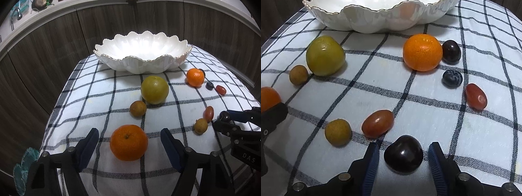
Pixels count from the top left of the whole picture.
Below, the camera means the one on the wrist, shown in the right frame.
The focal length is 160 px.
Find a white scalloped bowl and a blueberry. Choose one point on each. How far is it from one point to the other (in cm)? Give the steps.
White scalloped bowl: at (381, 15), depth ≈ 16.1 cm
Blueberry: at (452, 78), depth ≈ 15.6 cm
Gap across the image ≈ 10.6 cm
Depth gap = 16.1 - 15.6 = 0.5 cm
Straight-line distance = √(gap across the image² + depth gap²) = √(10.6² + 0.5²) = 10.6 cm
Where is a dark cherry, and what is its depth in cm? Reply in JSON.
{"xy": [403, 154], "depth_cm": 10.6}
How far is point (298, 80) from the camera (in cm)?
15.7
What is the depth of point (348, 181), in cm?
7.2
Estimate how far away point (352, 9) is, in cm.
14.4
